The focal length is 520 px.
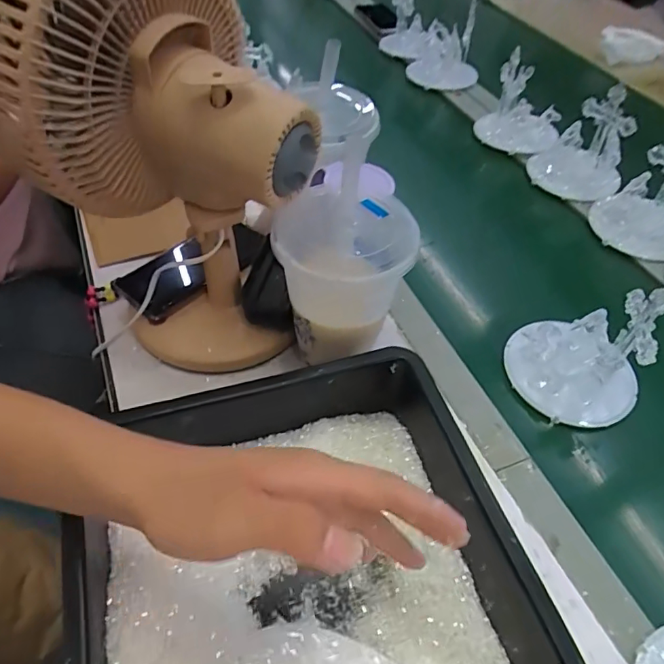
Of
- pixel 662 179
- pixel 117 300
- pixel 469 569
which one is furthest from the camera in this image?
pixel 662 179

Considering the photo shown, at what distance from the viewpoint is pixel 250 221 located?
61.6 centimetres

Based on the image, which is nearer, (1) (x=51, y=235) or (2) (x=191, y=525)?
(2) (x=191, y=525)

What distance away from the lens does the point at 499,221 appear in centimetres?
88.5

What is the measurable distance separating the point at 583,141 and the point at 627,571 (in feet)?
2.24

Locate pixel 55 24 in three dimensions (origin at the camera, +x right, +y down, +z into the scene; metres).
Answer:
(-0.162, -0.180, 0.302)

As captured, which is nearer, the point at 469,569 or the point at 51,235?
the point at 469,569

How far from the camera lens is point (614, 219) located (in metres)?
0.68

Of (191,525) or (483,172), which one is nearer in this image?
(191,525)

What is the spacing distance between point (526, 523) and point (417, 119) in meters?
0.81

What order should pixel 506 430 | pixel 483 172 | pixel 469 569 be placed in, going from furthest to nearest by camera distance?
pixel 483 172 → pixel 506 430 → pixel 469 569

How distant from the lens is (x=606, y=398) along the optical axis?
0.51 metres

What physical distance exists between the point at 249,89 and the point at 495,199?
623mm

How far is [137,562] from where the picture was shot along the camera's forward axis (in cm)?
35.7

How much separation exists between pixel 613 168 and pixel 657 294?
1.146 ft

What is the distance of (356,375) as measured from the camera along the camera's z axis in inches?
16.34

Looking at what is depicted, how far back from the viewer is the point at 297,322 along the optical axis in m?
0.46

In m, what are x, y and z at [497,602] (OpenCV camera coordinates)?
(0.117, 0.191, 0.365)

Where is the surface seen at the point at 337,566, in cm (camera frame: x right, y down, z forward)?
(0.2, 9.7, 21.4)

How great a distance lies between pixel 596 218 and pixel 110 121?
0.61m

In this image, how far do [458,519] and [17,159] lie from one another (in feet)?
1.21

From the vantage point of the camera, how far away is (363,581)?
38.8 centimetres

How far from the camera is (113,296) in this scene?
56.5 cm
